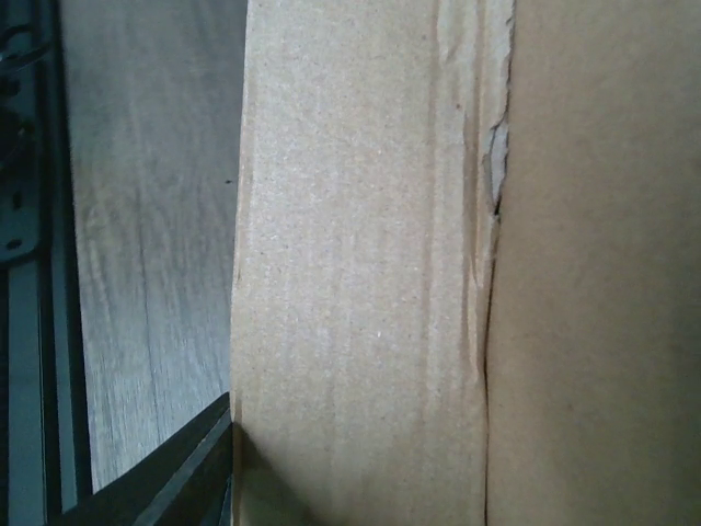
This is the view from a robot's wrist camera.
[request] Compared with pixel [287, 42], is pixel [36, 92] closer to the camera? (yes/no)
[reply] no
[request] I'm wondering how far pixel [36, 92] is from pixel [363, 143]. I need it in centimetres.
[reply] 38.5
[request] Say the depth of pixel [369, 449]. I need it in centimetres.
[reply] 7.3
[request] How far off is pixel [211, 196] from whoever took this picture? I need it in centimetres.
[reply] 30.3
